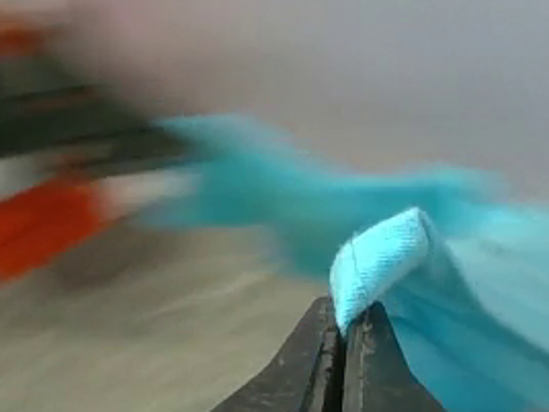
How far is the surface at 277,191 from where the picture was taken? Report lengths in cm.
50.6 centimetres

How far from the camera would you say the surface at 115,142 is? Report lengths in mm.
494 millimetres

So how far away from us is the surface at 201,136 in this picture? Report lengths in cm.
50.6 centimetres

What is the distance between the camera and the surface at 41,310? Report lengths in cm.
92.3 centimetres

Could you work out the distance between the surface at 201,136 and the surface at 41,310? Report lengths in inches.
19.4 inches

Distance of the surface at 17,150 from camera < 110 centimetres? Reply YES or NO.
YES

